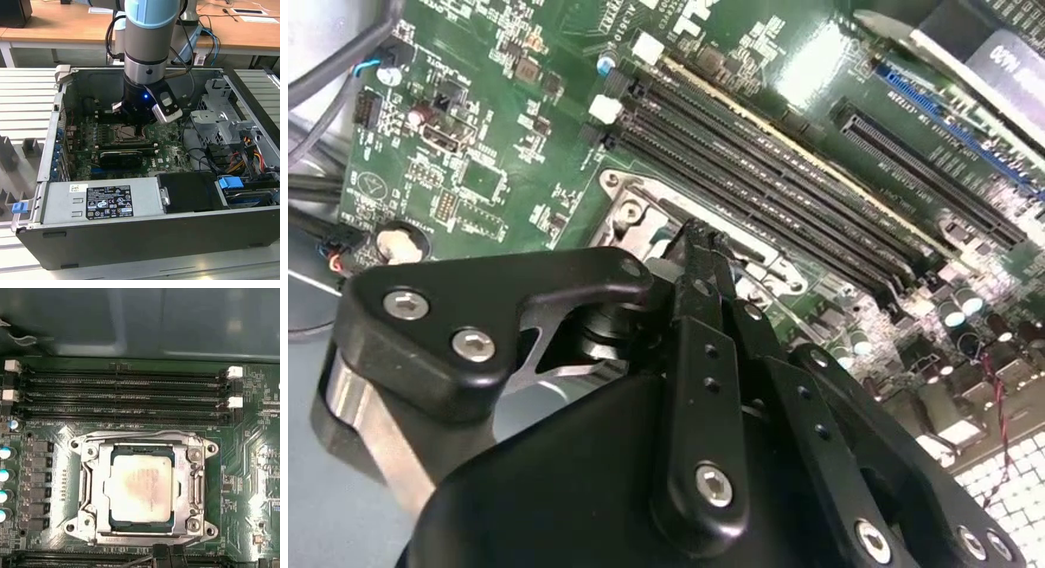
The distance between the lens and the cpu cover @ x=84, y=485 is 20.1 centimeters.
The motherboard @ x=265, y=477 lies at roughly 20.3 centimeters from the camera.
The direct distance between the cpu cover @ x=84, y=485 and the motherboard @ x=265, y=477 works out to 12.3 centimeters.
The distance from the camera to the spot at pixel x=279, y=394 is 21.2 centimeters.
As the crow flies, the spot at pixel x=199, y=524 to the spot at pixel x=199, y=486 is 2.5 centimeters.
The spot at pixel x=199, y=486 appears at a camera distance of 19.7 centimeters.
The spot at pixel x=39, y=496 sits 19.7 centimeters from the camera.
